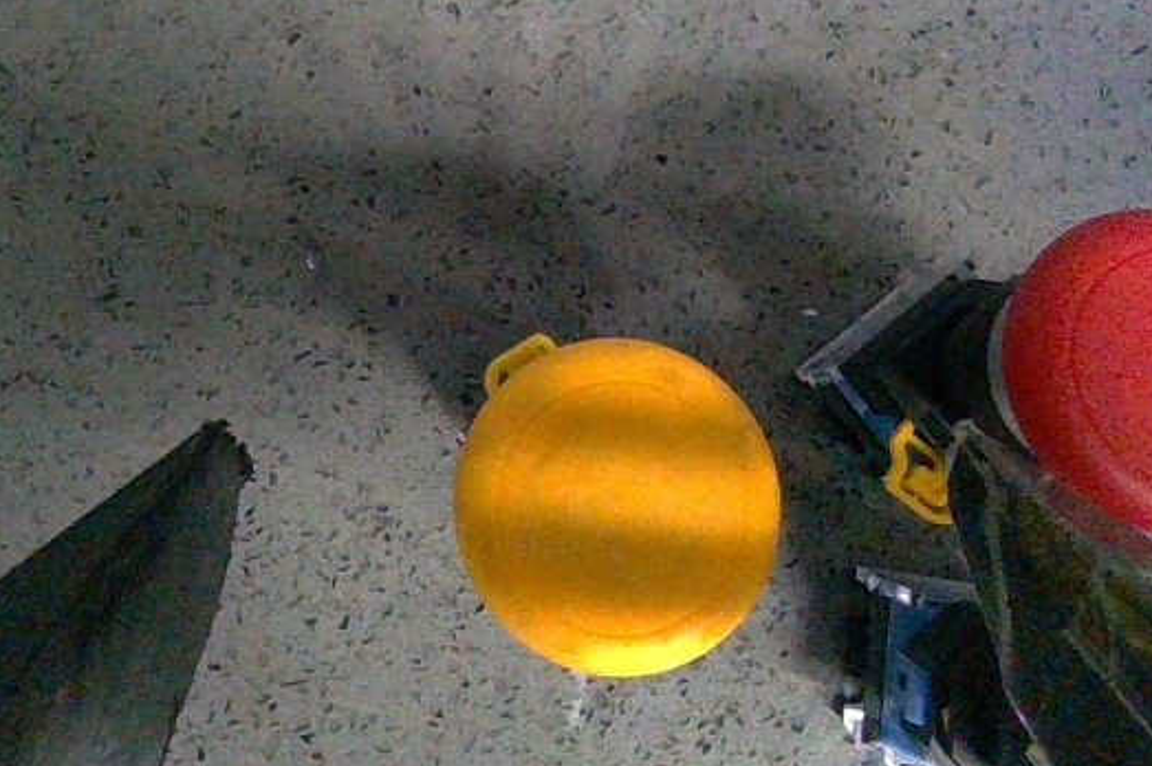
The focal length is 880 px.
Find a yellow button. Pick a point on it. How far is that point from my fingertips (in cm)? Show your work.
Where the fingertips would meet: at (585, 458), depth ≈ 10.2 cm
Yellow button: at (620, 502), depth ≈ 10.0 cm
Ahead = object depth − fingertip depth = 10.0 − 10.2 = -0.2 cm
Right of the fingertips ≈ 0.4 cm
Down from the fingertips ≈ 0.5 cm
Distance = √(ahead² + right² + down²) = √((-0.2)² + 0.4² + 0.5²) = 0.7 cm
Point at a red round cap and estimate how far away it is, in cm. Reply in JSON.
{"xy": [1109, 326], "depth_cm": 10.1}
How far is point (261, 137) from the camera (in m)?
0.187
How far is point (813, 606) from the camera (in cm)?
17.1
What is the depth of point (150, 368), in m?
0.179
